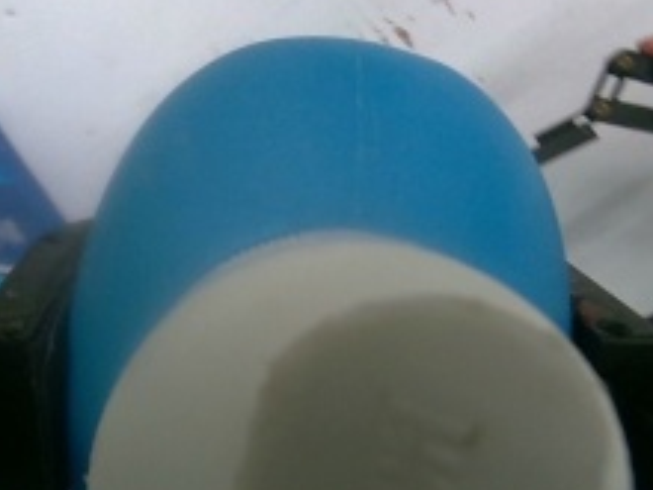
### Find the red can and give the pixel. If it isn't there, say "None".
None

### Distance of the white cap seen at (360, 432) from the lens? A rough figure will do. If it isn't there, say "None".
5 cm.

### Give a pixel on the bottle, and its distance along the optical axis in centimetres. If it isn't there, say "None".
(330, 179), 7 cm

